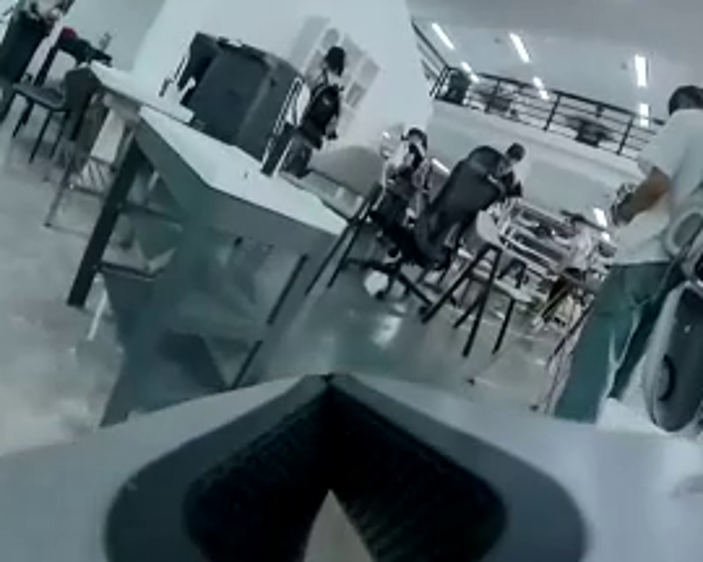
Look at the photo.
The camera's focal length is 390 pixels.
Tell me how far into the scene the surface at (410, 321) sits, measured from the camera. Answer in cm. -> 242.2
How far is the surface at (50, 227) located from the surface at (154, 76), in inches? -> 50.1
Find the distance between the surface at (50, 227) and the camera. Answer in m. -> 1.634
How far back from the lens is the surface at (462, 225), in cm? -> 254.4
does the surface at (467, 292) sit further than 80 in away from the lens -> Yep.
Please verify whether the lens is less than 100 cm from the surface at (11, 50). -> Nope.
